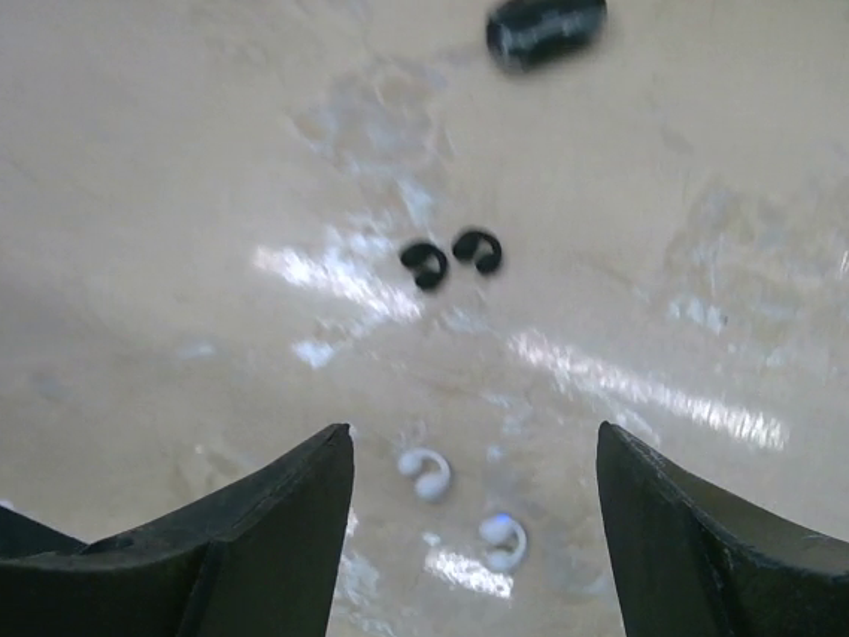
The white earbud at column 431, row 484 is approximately 18mm in width.
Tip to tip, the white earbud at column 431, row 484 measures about 27mm.
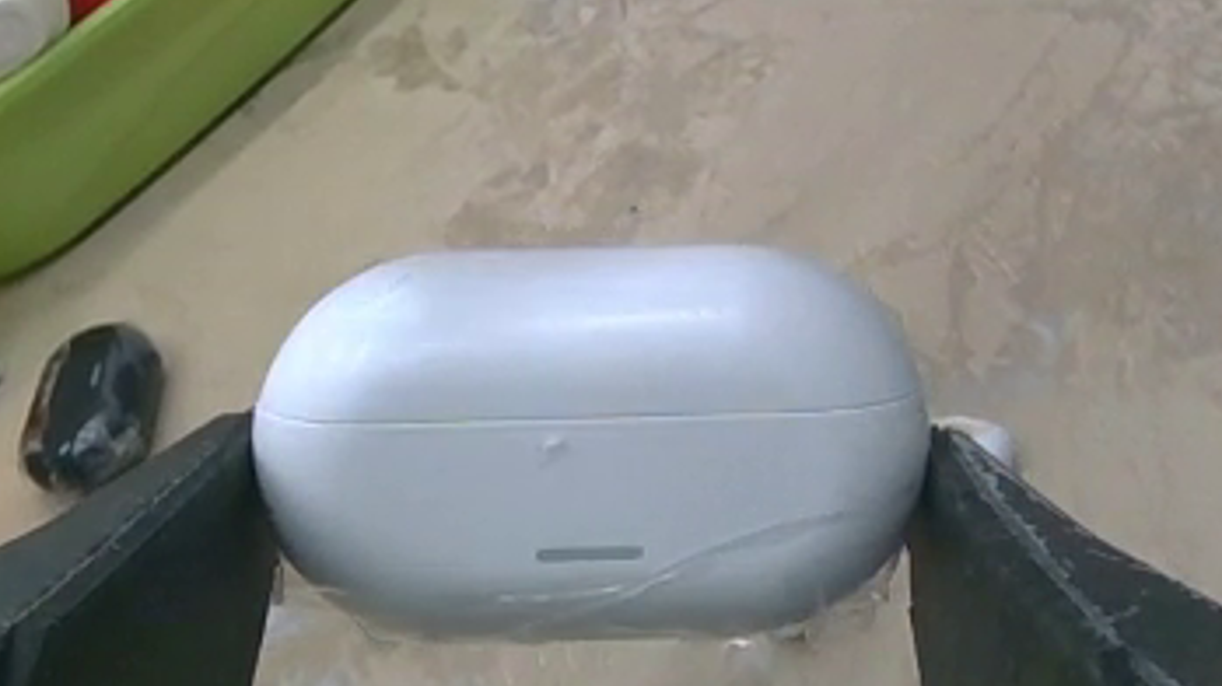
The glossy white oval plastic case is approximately 37mm in width.
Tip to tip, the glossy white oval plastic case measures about 64mm.
